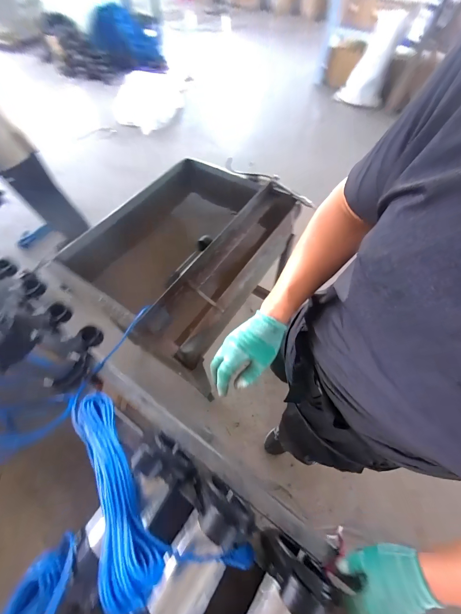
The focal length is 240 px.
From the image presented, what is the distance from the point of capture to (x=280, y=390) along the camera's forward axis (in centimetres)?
134.9

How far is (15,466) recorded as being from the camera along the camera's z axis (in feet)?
1.605

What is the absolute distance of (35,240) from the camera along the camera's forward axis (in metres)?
1.799

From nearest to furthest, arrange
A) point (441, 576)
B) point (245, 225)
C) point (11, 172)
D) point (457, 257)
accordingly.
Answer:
point (457, 257)
point (441, 576)
point (245, 225)
point (11, 172)

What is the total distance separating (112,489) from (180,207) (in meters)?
1.024

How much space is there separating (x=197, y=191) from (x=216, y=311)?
65.9 centimetres

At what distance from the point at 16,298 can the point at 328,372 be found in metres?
0.770

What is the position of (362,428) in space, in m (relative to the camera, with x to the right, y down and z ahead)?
(0.179, 0.164, 0.328)

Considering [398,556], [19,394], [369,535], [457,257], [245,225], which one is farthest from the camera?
[369,535]

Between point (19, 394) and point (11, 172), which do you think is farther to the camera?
point (11, 172)

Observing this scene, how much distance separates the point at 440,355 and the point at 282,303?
0.232m

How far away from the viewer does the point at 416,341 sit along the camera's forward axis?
20.6 centimetres

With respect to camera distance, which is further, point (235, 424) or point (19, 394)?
point (235, 424)

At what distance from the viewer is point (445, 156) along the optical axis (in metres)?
0.183

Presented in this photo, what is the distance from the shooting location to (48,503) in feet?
1.574

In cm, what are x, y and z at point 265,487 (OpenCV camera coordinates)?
(16.2, 83.0, 111.2)

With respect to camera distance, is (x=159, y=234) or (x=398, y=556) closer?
(x=398, y=556)

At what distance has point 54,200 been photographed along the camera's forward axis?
1483 mm

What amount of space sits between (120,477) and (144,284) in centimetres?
87.0

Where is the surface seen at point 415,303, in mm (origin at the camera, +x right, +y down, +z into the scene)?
(155, -3, 203)

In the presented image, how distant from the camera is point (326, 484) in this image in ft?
3.637

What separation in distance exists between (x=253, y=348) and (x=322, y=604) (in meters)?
0.324

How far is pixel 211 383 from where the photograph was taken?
1.262 meters
